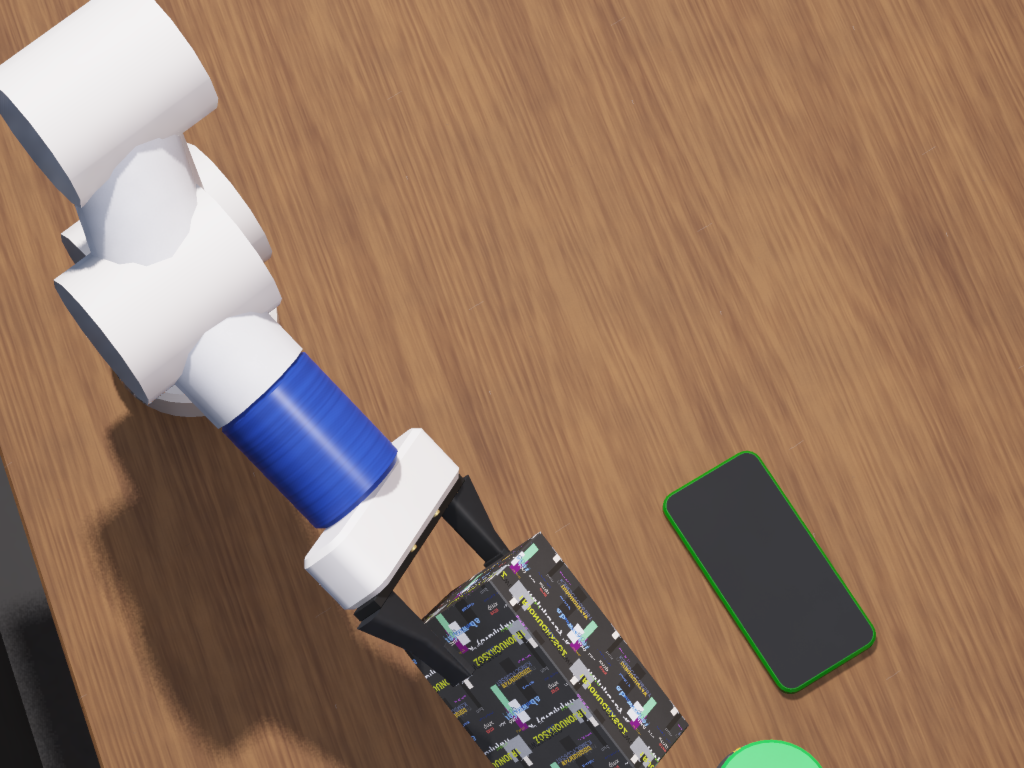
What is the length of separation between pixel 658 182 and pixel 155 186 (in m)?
0.44

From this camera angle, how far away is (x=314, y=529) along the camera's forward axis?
5.429 feet

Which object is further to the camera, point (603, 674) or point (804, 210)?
point (804, 210)

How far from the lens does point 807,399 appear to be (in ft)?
5.52

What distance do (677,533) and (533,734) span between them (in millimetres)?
227

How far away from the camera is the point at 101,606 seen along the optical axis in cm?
163.8

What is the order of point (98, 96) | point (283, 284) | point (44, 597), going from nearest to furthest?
point (98, 96)
point (283, 284)
point (44, 597)

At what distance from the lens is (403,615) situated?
1.43m

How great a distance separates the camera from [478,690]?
4.825 feet

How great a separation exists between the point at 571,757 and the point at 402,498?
0.17m

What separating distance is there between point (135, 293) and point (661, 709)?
0.36 metres

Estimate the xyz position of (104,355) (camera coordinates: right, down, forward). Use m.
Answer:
(-0.218, -0.015, 1.454)

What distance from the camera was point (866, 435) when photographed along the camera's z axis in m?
1.68

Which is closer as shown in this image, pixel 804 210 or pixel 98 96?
pixel 98 96

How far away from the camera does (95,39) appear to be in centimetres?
136.6

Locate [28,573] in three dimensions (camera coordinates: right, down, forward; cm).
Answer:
(-42.6, 16.7, 239.6)

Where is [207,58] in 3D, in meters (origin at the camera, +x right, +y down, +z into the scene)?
(-0.197, -0.210, 1.757)

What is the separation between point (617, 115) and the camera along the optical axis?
68.72 inches

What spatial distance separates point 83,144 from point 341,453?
21.2 cm

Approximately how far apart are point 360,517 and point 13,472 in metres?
0.33

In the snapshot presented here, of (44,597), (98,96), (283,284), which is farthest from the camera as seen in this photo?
(44,597)

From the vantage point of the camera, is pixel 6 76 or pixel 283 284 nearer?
pixel 6 76

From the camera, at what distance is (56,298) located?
1703mm
